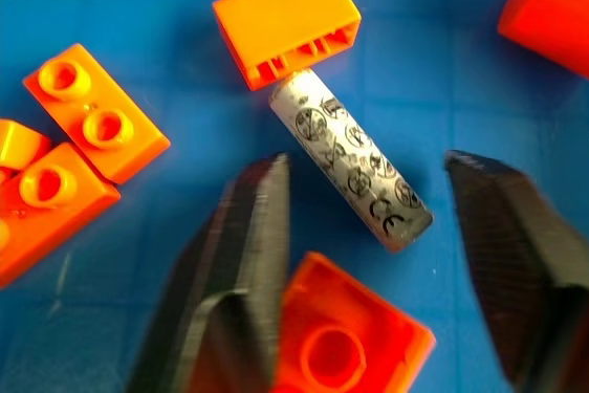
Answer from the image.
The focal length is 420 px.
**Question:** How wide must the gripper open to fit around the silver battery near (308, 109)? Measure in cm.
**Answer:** Approximately 1.4 cm.

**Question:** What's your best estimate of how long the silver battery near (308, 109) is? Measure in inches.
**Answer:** Somewhere around 2.0 in.

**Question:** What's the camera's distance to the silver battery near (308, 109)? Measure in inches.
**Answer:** Roughly 4.1 in.

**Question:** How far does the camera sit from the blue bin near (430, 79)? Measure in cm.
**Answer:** About 12.4 cm from the camera.

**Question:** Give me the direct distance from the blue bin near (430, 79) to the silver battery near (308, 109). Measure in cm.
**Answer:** Approximately 4.2 cm.

